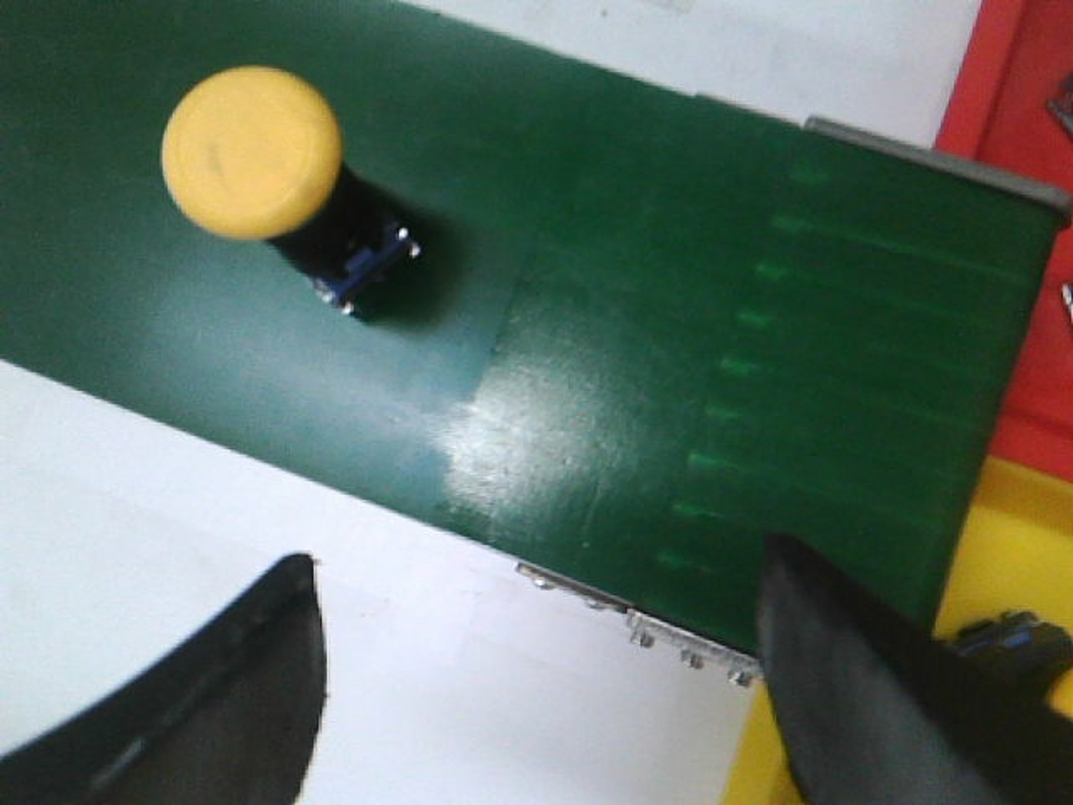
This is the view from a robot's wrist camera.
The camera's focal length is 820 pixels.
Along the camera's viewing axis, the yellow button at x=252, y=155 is 6.8 inches out.
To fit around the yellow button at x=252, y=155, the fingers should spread 1.5 inches.
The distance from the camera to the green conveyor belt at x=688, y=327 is 9.3 inches.
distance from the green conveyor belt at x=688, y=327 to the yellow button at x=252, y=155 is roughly 4.9 inches
